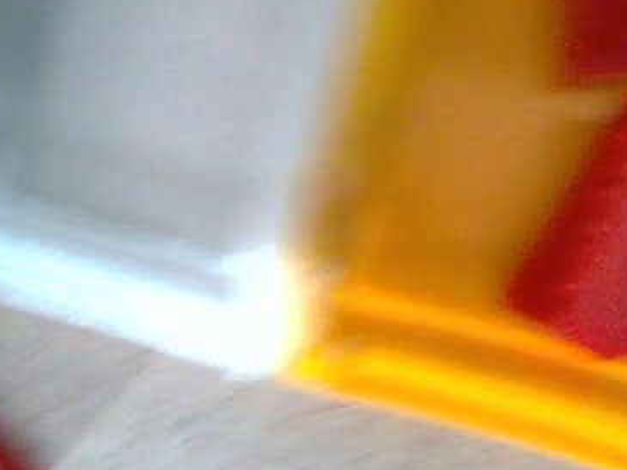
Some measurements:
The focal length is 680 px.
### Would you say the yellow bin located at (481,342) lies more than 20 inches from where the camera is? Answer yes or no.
No

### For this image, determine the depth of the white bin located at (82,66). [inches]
9 inches

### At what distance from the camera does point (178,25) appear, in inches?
9 inches

